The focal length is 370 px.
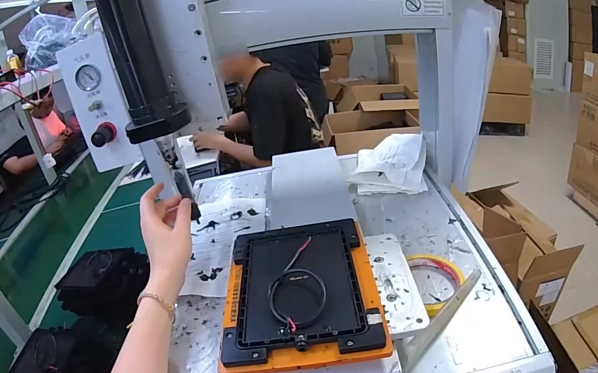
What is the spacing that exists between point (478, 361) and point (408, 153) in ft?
1.40

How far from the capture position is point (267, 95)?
1.20 metres

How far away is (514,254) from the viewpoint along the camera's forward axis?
0.90 meters

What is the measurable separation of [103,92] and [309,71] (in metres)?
1.88

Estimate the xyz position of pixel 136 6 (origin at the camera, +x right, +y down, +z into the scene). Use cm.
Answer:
(-17.8, -21.6, 36.0)

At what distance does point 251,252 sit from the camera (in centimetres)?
41.6

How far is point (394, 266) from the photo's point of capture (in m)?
0.38

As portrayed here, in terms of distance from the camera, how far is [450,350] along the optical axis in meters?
0.32

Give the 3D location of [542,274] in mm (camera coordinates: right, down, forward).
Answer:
(712, 216, 886)

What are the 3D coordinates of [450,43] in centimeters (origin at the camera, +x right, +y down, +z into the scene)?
(23.7, -23.8, 52.6)

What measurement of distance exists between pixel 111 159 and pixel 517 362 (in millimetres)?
631

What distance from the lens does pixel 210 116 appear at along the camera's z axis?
477 millimetres

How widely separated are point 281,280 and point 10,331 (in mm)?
722

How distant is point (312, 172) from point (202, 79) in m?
0.25

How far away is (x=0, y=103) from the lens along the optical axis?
735 millimetres

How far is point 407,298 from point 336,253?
91 mm

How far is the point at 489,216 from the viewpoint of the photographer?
3.553 ft

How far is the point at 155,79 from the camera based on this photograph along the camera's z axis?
396 millimetres
